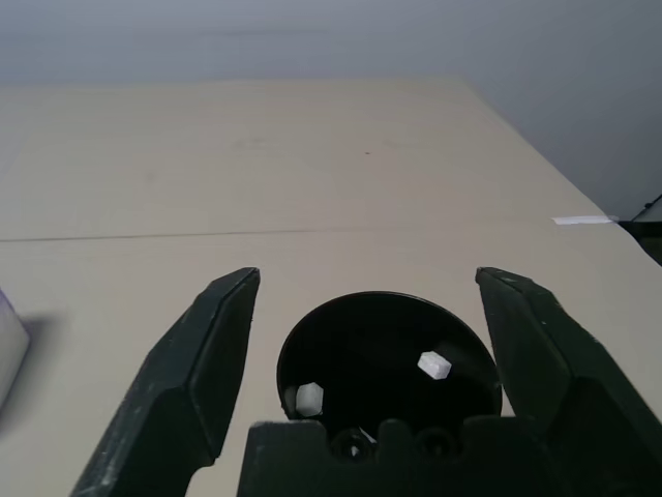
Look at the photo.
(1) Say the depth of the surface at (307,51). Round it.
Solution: roughly 40 inches
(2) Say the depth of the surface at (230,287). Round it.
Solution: roughly 4 inches
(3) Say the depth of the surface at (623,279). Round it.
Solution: roughly 15 inches
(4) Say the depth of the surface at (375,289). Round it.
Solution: roughly 15 inches
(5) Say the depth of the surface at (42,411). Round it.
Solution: roughly 11 inches
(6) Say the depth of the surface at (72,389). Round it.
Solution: roughly 11 inches
